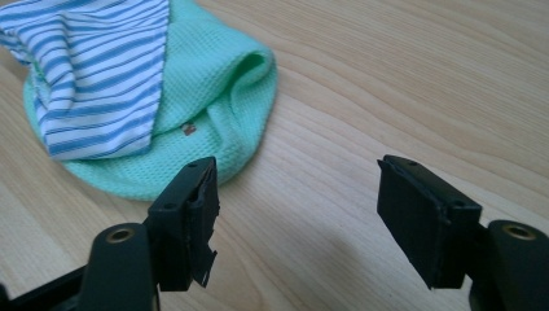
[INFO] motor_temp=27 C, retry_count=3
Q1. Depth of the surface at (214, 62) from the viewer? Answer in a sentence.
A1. That's 14.6 cm.

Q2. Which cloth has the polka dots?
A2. None; one has stripes instead.

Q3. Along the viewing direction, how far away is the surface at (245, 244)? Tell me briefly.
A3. Around 12.5 cm.

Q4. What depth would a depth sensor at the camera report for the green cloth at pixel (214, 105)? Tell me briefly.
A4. Approximately 14.9 cm.

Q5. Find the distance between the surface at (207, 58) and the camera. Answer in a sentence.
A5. It's about 14.8 cm away.

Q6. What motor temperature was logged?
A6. 27 C

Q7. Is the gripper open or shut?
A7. The gripper is open.

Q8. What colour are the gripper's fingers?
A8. The gripper's fingers are black.

